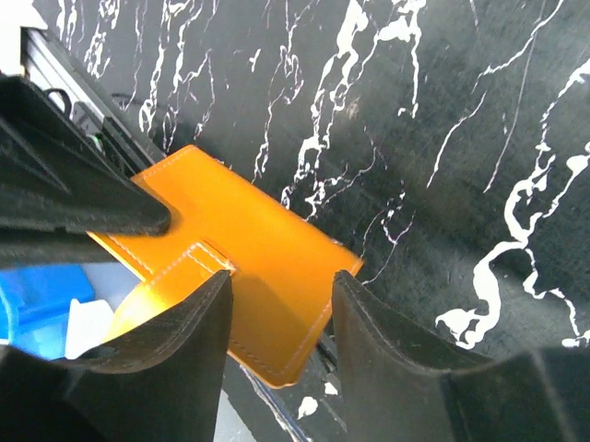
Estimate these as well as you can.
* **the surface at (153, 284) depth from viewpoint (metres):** 0.141
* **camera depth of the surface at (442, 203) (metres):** 0.215
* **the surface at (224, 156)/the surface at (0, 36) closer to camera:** surface at (224, 156)
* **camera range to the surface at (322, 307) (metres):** 0.154
